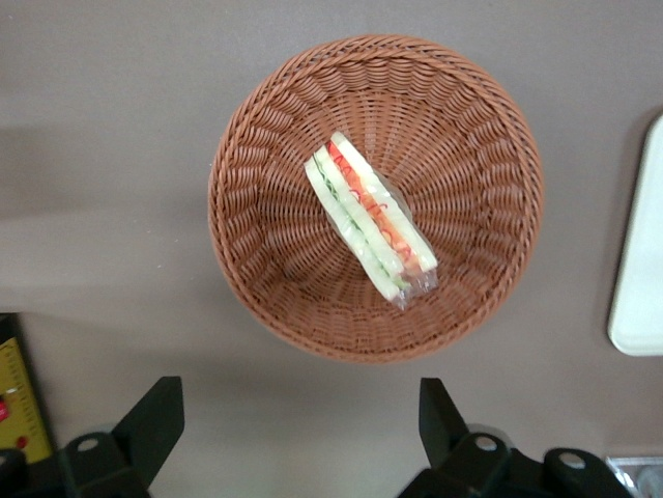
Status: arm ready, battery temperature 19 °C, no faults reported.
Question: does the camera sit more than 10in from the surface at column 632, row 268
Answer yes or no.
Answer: Yes

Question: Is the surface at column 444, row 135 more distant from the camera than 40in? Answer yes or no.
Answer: No

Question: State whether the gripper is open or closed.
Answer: It is open.

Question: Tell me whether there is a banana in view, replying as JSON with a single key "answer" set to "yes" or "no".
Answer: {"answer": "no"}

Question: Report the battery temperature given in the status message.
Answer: The battery temperature is 19 °C.

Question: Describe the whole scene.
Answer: A round brown wicker basket sits on a grey surface with a wrapped sandwich inside it. Part of a white object with rounded corners shows at the right edge, and part of a yellow and black object is at the lower left. Two black gripper fingers reach in from the bottom of the view.

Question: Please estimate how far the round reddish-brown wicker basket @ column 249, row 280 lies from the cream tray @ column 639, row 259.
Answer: 15.9in

